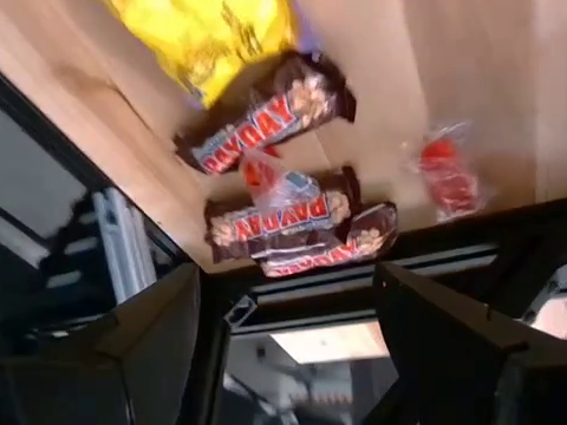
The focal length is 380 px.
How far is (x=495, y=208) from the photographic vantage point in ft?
0.737

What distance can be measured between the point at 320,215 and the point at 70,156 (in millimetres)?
149

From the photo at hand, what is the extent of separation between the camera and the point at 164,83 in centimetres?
17.7

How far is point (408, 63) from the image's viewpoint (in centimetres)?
16.5

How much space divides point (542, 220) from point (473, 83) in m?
0.096

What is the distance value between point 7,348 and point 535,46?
19.35 inches

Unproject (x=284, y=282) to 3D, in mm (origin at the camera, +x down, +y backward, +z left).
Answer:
(49, -267, 0)

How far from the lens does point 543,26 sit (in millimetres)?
153

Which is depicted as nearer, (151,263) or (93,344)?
(93,344)

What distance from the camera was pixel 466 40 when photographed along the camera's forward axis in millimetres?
157

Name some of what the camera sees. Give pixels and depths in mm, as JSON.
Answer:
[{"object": "black frame rail", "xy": [260, 313], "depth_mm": 302}]

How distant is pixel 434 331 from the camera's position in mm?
79

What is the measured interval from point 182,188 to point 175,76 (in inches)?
3.38

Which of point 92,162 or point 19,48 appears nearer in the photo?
point 19,48

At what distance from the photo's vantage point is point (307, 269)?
0.853 feet

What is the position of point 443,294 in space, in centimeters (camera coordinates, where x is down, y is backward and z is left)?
(1.8, -8.5, -3.4)

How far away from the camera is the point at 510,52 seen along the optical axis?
16.0 centimetres

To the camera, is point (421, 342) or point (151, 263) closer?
point (421, 342)
